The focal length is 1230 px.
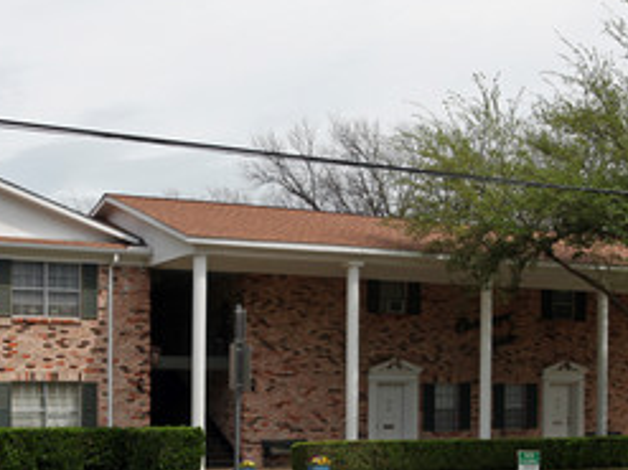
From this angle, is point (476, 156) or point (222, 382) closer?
point (476, 156)

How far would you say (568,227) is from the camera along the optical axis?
26.5 meters

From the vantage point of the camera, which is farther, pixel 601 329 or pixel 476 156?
pixel 601 329

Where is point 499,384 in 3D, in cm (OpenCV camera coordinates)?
(496, 403, 3295)

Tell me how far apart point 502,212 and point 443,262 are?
385cm

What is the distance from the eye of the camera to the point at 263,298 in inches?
1188

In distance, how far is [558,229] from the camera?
26.7 metres

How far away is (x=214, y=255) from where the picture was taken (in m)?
27.2

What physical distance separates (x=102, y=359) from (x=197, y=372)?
222cm

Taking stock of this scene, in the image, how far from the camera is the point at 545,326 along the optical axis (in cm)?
3407

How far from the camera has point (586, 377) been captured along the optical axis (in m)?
34.6

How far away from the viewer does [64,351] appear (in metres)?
27.2

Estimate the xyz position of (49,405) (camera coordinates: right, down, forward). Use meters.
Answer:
(-5.91, 3.80, 27.08)

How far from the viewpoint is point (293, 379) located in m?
30.1

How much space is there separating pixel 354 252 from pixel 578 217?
201 inches

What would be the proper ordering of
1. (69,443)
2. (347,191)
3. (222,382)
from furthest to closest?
1. (347,191)
2. (222,382)
3. (69,443)

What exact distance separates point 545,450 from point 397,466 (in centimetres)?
399

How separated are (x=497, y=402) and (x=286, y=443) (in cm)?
653

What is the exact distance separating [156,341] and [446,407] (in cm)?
792

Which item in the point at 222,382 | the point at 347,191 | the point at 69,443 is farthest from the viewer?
the point at 347,191

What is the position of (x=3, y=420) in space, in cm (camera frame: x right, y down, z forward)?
(-673, 402, 2619)

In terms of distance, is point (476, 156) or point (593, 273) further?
point (593, 273)

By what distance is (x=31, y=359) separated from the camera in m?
26.8
